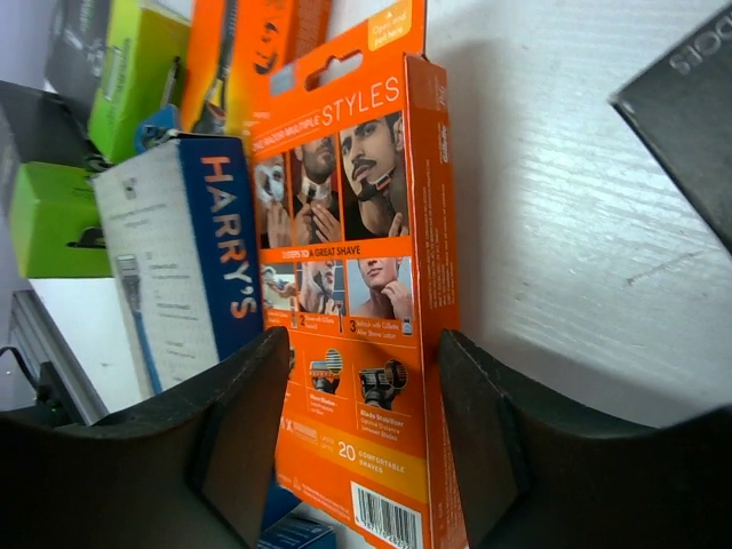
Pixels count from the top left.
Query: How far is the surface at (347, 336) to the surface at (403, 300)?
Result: 3.1cm
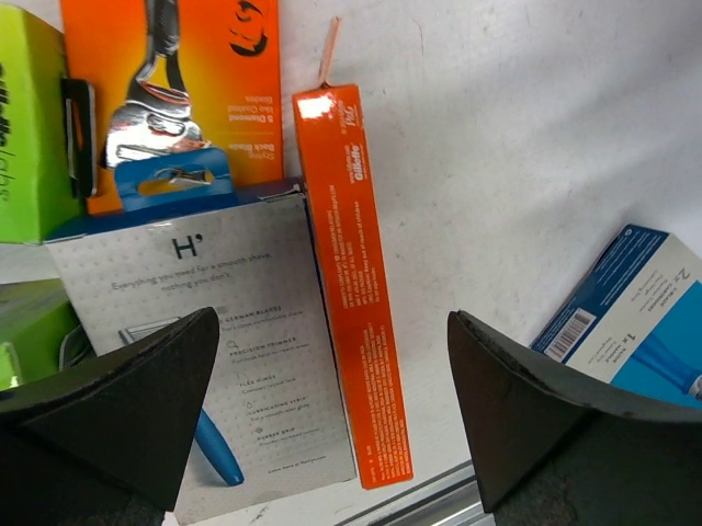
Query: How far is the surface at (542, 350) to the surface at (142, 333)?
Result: 25.2cm
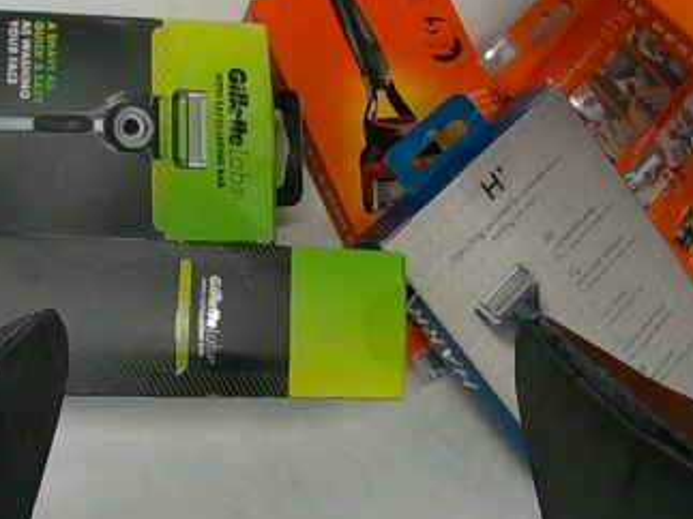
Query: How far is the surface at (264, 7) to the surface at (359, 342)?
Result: 17.9cm
